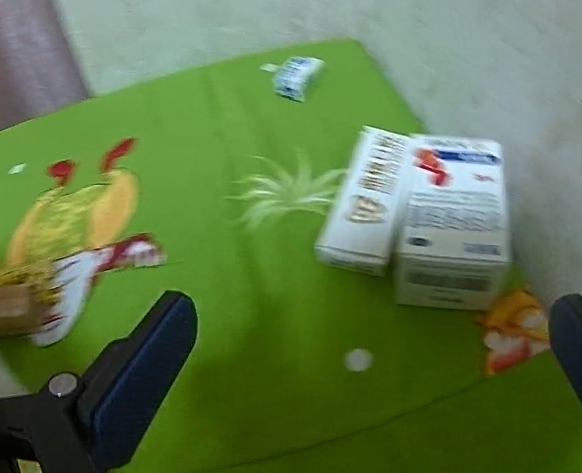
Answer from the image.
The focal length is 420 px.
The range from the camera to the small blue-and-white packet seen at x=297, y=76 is 10 inches.
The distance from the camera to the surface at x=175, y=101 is 11 inches.
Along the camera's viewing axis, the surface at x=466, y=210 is 6 inches out.
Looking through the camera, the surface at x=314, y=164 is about 9 inches away.
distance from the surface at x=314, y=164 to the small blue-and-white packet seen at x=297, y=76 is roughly 3 inches
